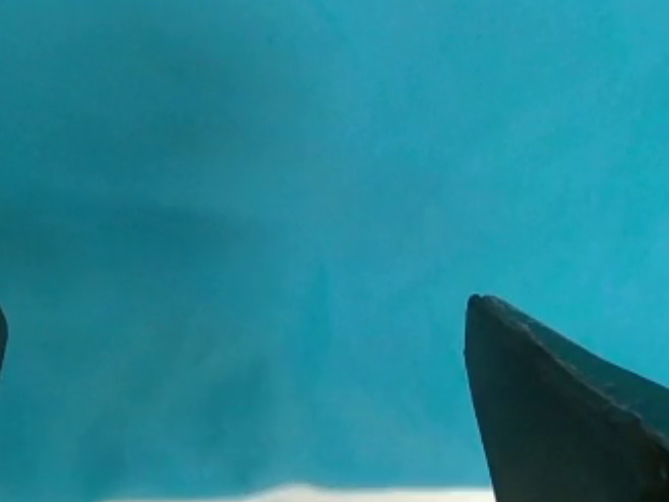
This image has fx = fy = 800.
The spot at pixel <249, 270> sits twenty-one centimetres from the camera.
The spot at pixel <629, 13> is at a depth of twenty-three centimetres.
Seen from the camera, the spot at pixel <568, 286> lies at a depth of twenty-six centimetres.
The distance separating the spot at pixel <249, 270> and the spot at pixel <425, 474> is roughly ten centimetres.
